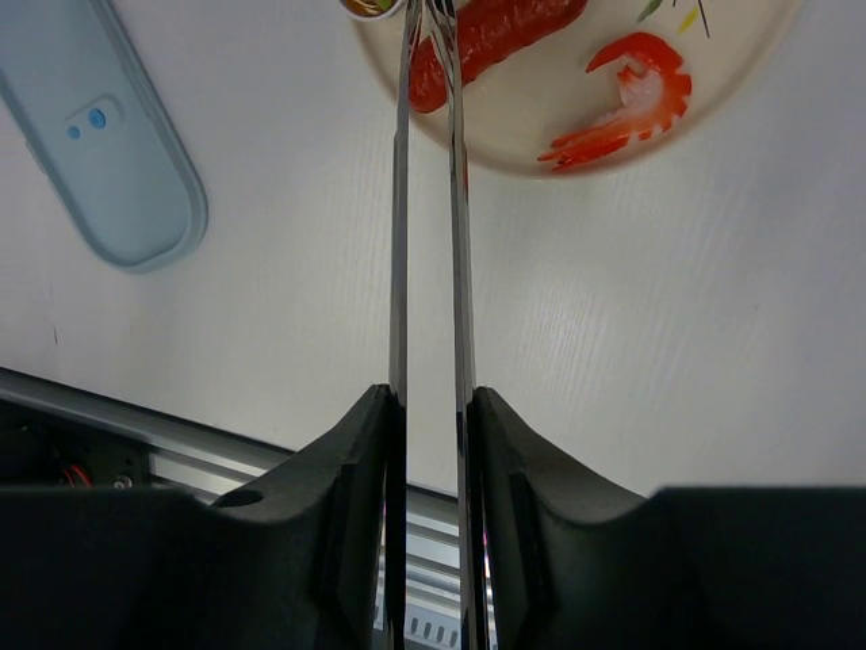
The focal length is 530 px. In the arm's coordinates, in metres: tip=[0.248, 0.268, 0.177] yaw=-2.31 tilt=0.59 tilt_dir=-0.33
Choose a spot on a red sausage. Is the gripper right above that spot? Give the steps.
Red sausage: at (494, 27)
Spot straight below the gripper: (509, 271)
Offset right in the image: about -0.006 m
Offset up in the image: about 0.116 m
Image right, in the arm's axes = (cos(yaw), sin(yaw)) = (cos(-2.31), sin(-2.31)) = (-0.674, -0.739)
Image up, in the arm's axes = (-sin(yaw), cos(yaw)) = (0.739, -0.674)
Move = offset right * image right + offset up * image up = -0.006 * (-0.674, -0.739) + 0.116 * (0.739, -0.674) = (0.090, -0.074) m
New position = tip + move = (0.248, 0.268) + (0.090, -0.074) = (0.338, 0.194) m
Length of the move = sqrt(0.090^2 + (-0.074)^2) = 0.117 m
Lined up (within 0.02 m)? 0.117 >= 0.02, so no
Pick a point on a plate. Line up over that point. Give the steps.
Plate: at (536, 95)
Spot straight below the gripper: (509, 271)
Offset right in the image: about 0.012 m
Offset up in the image: about 0.091 m
Image right, in the arm's axes = (cos(yaw), sin(yaw)) = (cos(-2.31), sin(-2.31)) = (-0.674, -0.739)
Image up, in the arm's axes = (-sin(yaw), cos(yaw)) = (0.739, -0.674)
Move = offset right * image right + offset up * image up = 0.012 * (-0.674, -0.739) + 0.091 * (0.739, -0.674) = (0.059, -0.070) m
New position = tip + move = (0.248, 0.268) + (0.059, -0.070) = (0.307, 0.198) m
Length of the move = sqrt(0.059^2 + (-0.070)^2) = 0.092 m
Lined up already (within 0.02 m)? 0.092 >= 0.02, so no
